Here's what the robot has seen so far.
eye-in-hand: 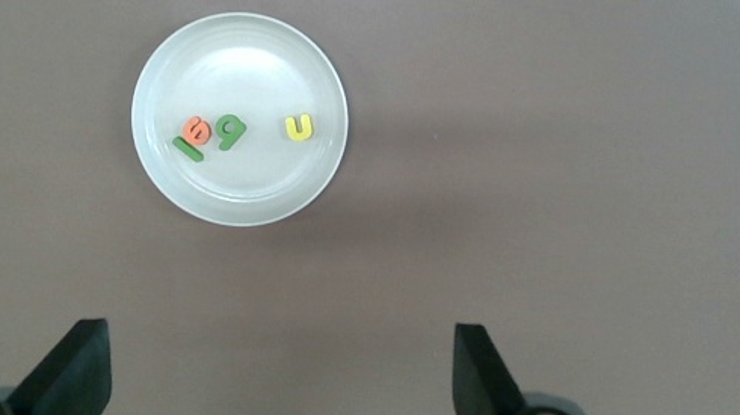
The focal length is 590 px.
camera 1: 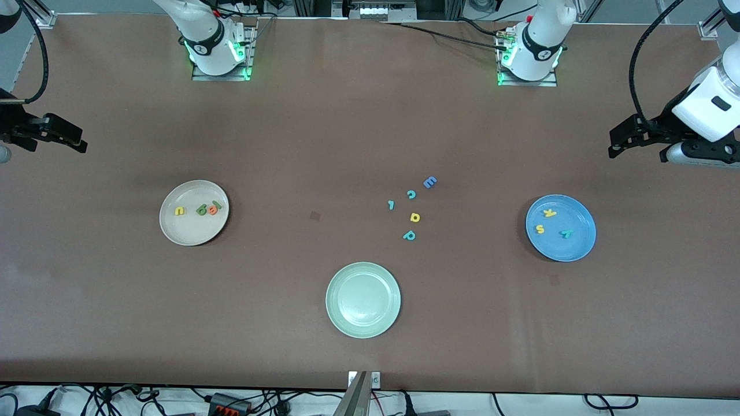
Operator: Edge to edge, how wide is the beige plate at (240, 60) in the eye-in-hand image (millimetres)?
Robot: About 199mm, judging by the image.
